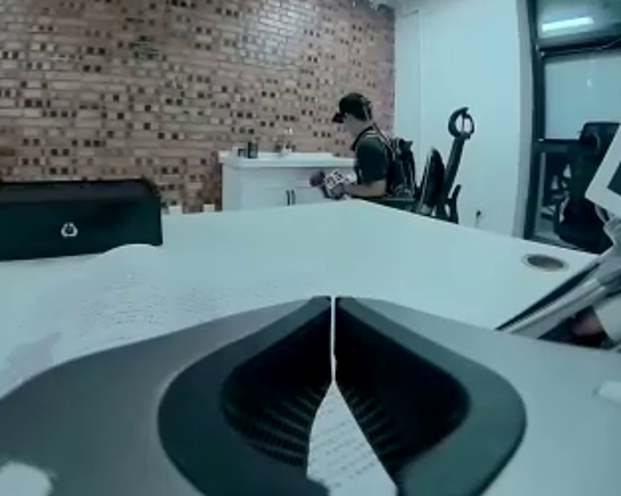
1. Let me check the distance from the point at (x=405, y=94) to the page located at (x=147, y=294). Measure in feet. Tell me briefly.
9.7 feet or so.
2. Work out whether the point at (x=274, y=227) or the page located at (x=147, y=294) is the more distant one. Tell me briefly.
The point at (x=274, y=227) is farther.
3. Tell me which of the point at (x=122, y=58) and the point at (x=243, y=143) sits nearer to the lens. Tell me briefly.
Looks like the point at (x=122, y=58).
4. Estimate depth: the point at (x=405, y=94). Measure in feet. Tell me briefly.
The camera is 8.4 feet from the point at (x=405, y=94).
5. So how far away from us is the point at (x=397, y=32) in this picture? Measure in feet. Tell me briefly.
It's about 7.9 feet away.
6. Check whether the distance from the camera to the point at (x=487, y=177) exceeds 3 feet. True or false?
True.
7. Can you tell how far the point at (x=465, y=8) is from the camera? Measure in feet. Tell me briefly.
About 5.9 feet from the camera.
